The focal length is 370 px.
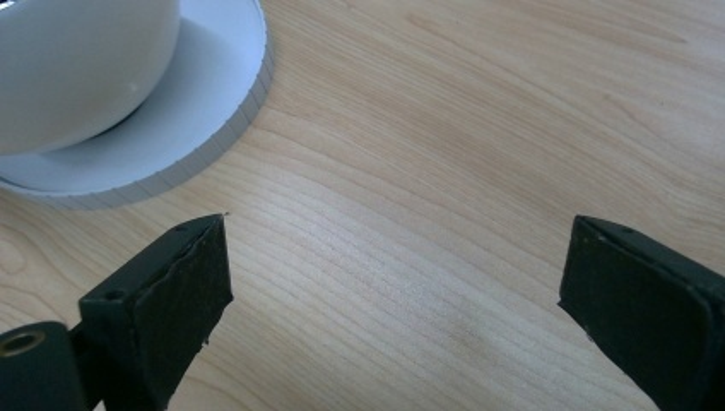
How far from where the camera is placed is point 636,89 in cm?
19.1

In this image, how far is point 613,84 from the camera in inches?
7.59

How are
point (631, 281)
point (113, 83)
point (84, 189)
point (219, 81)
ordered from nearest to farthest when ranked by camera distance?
point (631, 281) → point (113, 83) → point (84, 189) → point (219, 81)

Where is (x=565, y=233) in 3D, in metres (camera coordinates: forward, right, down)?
(0.162, 0.089, 0.013)

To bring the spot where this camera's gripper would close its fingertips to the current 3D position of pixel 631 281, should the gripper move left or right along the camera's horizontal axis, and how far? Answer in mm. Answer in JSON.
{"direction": "right", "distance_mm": 44}

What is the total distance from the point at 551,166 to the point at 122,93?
0.622 ft

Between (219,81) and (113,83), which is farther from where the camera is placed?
(219,81)

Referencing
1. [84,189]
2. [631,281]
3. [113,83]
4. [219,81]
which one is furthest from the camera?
[219,81]

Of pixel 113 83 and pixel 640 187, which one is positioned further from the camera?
pixel 640 187

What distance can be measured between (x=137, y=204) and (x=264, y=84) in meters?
0.087

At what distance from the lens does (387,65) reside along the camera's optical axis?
20.5 cm

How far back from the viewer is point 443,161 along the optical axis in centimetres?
18.0

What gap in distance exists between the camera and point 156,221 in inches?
6.87

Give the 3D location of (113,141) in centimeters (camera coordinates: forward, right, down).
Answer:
(17.9, -12.0, -3.1)

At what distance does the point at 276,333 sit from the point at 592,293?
11.6 cm

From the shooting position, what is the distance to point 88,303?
57 millimetres

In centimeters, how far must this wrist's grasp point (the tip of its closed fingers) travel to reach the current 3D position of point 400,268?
5.3

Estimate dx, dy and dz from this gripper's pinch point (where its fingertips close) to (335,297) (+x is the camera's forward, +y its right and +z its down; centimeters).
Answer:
(4.4, -2.0, 3.2)

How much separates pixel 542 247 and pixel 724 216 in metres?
0.082

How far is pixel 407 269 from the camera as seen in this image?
16.0 cm

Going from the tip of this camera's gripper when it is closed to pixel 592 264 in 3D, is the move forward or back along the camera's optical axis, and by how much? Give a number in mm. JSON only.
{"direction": "back", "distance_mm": 31}

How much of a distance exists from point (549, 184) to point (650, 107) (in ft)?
0.236

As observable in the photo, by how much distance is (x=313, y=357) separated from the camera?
0.148 metres

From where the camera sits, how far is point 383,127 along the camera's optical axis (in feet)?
0.620

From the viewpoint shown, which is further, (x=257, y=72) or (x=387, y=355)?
(x=257, y=72)

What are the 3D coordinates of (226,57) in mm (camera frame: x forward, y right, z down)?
(195, -71, -78)

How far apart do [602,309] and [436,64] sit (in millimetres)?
160
